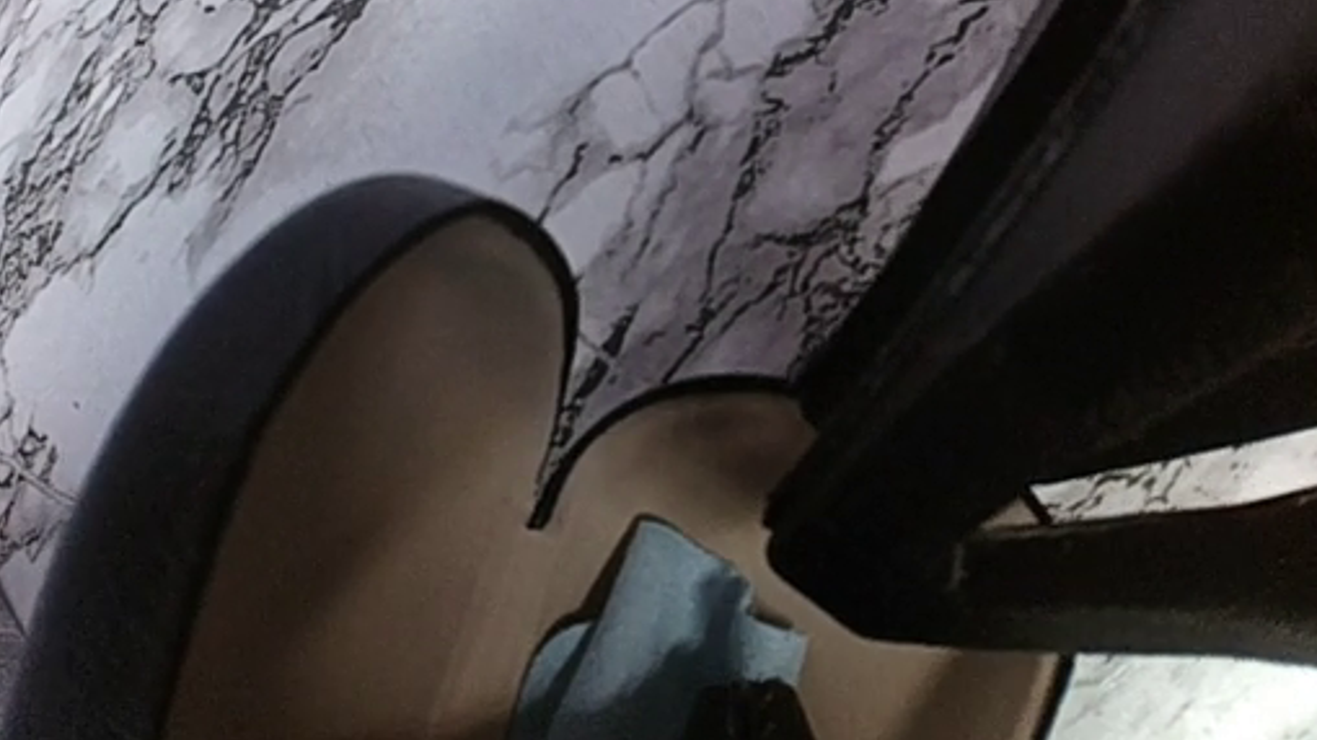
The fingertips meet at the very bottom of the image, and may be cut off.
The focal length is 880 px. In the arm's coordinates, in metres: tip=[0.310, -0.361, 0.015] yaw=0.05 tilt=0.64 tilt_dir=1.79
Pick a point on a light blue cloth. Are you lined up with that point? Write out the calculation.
Light blue cloth: at (601, 715)
Going straight down, the gripper lands at: (755, 707)
Offset right in the picture ≈ -0.015 m
Offset up in the picture ≈ 0.004 m
Picture right, in the arm's axes = (cos(yaw), sin(yaw)) = (cos(0.05), sin(0.05)) = (0.999, 0.050)
Picture up, in the arm's axes = (-sin(yaw), cos(yaw)) = (-0.050, 0.999)
Move = offset right * picture right + offset up * picture up = -0.015 * (0.999, 0.050) + 0.004 * (-0.050, 0.999) = (-0.015, 0.003) m
Goal = tip + move = (0.310, -0.361) + (-0.015, 0.003) = (0.295, -0.358) m
Length of the move = sqrt((-0.015)^2 + 0.003^2) = 0.015 m
Lined up (within 0.02 m)? 0.015 < 0.02, so yes
